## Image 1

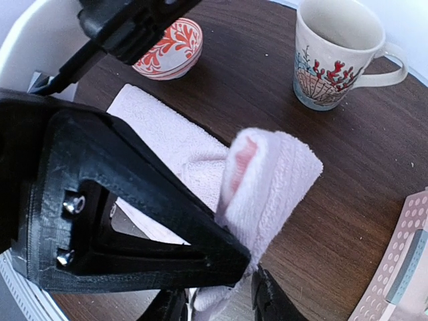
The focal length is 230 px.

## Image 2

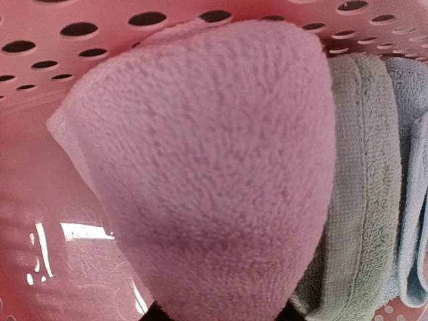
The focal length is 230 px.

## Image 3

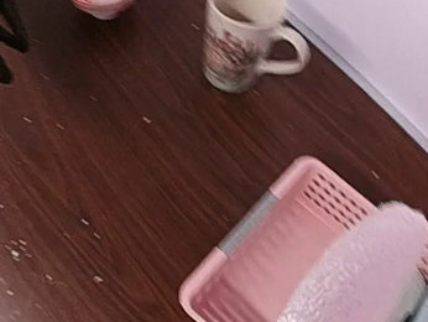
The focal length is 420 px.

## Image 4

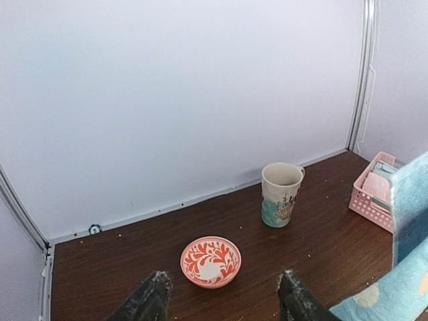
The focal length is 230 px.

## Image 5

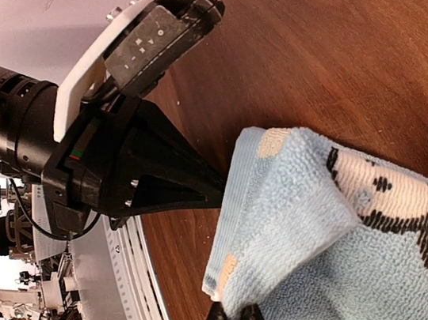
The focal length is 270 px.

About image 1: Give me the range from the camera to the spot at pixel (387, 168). 25.2 centimetres
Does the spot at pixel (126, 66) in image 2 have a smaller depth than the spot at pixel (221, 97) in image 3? Yes
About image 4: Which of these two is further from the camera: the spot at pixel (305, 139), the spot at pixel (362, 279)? The spot at pixel (305, 139)
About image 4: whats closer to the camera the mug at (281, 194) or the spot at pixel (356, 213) The mug at (281, 194)
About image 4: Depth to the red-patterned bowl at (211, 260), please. 44.1 centimetres
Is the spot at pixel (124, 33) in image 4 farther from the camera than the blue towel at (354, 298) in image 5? Yes
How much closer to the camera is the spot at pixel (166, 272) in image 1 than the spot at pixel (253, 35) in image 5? 10.2 centimetres
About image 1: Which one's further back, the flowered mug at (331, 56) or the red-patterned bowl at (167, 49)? The red-patterned bowl
